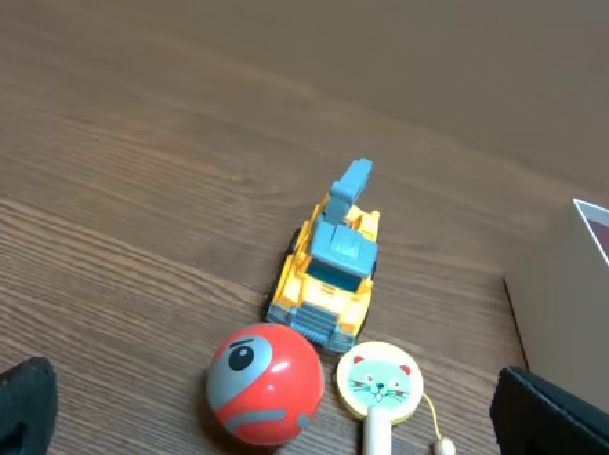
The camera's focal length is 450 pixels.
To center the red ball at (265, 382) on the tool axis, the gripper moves 0.2 inches left and 3.2 inches down.
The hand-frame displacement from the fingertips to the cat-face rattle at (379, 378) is 2.3 inches right, 5.0 inches down and 5.0 inches forward.
